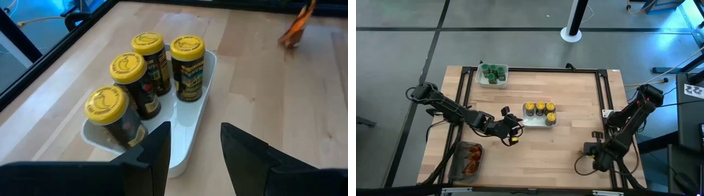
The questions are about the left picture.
Operator: The packet near (296, 27) on the left side of the tool? Answer yes or no.
Robot: no
Operator: Determine the axial distance between the fingertips and the packet near (296, 27).
Robot: 283 millimetres
Operator: How far above or below the gripper's pointing line is the packet near (296, 27) in the wrist camera image?
Robot: up by 72 millimetres
